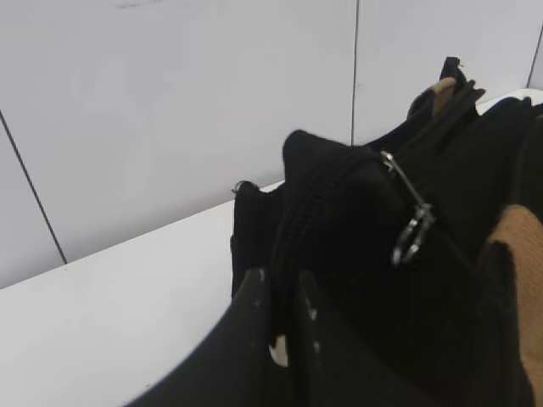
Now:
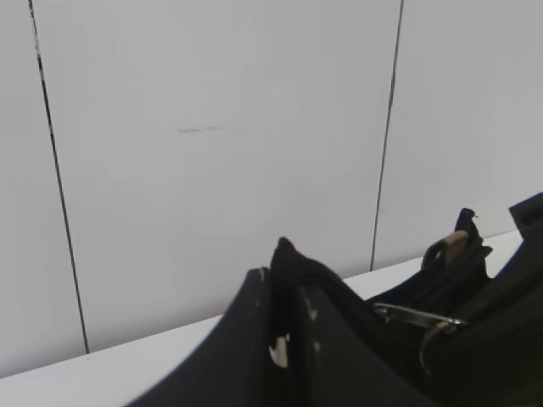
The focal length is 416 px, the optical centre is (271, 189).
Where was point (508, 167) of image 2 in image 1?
[491, 25]
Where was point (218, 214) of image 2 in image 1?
[179, 103]
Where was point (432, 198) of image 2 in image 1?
[411, 68]
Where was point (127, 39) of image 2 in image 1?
out of view
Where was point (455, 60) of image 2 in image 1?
out of view
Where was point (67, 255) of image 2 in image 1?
[15, 163]
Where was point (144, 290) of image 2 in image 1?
[113, 194]
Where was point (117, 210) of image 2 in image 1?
[61, 107]
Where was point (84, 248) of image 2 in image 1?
[33, 153]
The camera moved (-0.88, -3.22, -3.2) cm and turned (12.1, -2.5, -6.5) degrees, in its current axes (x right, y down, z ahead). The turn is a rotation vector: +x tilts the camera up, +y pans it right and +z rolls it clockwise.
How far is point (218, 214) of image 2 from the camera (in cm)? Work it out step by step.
Same point in image 1: (179, 103)
Lens distortion: small
Corrected for the turn = (179, 103) rotated by (-12.1, 2.5, 6.5) degrees = (205, 184)
Parallax in y = 184 - 214 = -30 px
Pixels from centre = 184 - 189 = -5 px
Depth = (focal length × move down - pixels from centre × move ahead) / parallax = (416 × (-3.22) - (-5) × (-3.2)) / (-30) = (-1339.52 - 16) / (-30) = -1355.52 / (-30) = 45.2 cm
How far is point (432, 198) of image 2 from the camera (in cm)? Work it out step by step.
Same point in image 1: (411, 68)
Lens distortion: small
Corrected for the turn = (411, 68) rotated by (-12.1, 2.5, 6.5) degrees = (434, 175)
Parallax in y = 175 - 198 = -23 px
Pixels from centre = 175 - 189 = -14 px
Depth = (focal length × move down - pixels from centre × move ahead) / parallax = (416 × (-3.22) - (-14) × (-3.2)) / (-23) = (-1339.52 - 44.8) / (-23) = -1384.32 / (-23) = 60.2 cm
